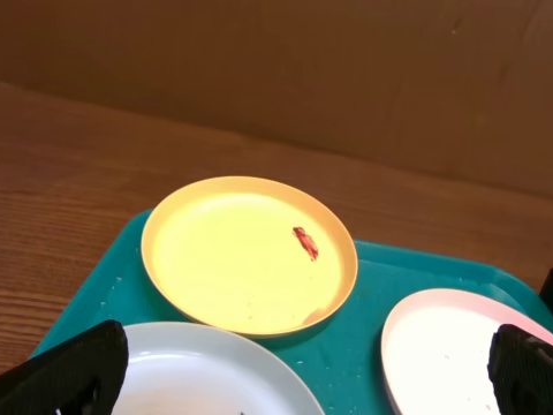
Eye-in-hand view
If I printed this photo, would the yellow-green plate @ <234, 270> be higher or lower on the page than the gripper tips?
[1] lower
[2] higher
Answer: [2] higher
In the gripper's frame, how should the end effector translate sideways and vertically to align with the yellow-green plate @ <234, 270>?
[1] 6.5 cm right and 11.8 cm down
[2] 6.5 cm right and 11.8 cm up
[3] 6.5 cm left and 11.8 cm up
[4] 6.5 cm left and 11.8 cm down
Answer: [4] 6.5 cm left and 11.8 cm down
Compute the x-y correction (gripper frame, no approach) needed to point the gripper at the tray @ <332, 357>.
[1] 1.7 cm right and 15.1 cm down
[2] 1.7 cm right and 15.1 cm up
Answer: [1] 1.7 cm right and 15.1 cm down
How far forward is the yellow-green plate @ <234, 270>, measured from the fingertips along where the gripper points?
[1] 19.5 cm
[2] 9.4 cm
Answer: [1] 19.5 cm
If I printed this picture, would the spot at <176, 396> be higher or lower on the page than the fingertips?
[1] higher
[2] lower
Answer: [2] lower
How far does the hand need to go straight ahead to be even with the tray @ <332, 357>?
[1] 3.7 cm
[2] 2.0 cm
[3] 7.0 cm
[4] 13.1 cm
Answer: [4] 13.1 cm
